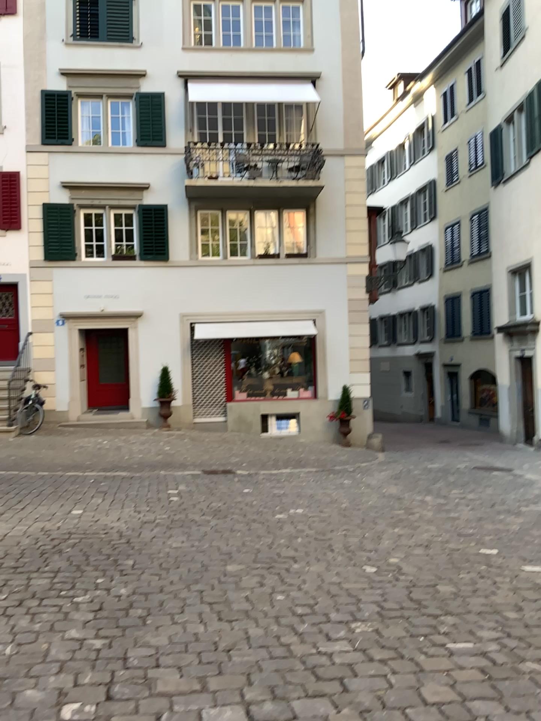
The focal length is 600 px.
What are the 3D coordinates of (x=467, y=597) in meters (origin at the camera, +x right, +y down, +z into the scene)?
(1.14, 1.41, 3.45)

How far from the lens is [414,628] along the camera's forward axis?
302cm

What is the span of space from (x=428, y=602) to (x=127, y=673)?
1695mm

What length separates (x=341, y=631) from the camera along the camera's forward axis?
2984 mm

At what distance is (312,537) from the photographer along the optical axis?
15.1 feet

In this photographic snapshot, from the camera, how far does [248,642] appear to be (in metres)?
2.86

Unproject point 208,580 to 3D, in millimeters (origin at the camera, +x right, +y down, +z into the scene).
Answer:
(-374, 1400, 3691)

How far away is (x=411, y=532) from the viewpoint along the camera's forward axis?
4738 millimetres

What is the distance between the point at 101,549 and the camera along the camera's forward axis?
14.1 feet

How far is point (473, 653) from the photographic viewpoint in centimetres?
276

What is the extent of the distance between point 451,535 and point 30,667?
3187mm

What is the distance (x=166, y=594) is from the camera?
3463 millimetres

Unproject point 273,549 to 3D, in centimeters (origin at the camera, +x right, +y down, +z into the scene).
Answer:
(3, 142, 434)

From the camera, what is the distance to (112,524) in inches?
197
